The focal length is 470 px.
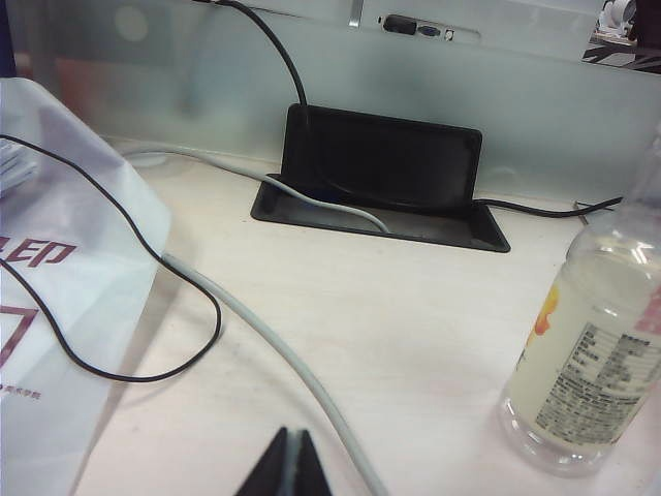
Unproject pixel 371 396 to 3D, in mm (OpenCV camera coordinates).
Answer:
(20, 92, 293)

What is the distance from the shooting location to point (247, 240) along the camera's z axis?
0.426 m

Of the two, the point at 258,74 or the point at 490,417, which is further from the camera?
the point at 258,74

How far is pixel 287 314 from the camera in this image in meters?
0.347

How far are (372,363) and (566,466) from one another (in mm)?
125

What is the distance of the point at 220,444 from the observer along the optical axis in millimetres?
250

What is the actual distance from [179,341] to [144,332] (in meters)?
0.025

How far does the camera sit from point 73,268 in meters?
0.312

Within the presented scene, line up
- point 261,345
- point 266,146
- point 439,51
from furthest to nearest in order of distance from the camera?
point 266,146, point 439,51, point 261,345

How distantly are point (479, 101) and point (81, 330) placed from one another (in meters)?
0.464

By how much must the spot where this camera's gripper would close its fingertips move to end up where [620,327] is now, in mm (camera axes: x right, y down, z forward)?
(135, -3, 117)

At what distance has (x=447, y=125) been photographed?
550mm

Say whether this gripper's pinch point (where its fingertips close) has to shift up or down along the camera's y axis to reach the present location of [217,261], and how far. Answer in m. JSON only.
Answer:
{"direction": "up", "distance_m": 0.027}

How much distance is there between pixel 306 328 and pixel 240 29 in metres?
0.348

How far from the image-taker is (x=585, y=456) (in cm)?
25.3

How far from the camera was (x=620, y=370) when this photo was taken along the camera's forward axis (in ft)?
0.721

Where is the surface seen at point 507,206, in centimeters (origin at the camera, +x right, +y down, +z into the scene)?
(20.2, -5.2, 56.4)

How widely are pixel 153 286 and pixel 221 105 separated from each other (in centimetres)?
28.1

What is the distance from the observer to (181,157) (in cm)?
56.0

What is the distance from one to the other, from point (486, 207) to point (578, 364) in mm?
350

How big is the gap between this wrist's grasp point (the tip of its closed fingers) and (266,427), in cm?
18.2

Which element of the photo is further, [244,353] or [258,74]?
[258,74]

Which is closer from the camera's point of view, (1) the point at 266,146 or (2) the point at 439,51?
(2) the point at 439,51

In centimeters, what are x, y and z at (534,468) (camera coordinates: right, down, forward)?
(11.0, 12.4, 26.6)

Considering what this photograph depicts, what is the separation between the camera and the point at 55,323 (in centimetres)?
27.1

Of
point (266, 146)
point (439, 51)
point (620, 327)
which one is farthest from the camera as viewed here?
point (266, 146)

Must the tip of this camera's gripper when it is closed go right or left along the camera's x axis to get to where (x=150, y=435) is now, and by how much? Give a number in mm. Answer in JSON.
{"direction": "left", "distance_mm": 91}
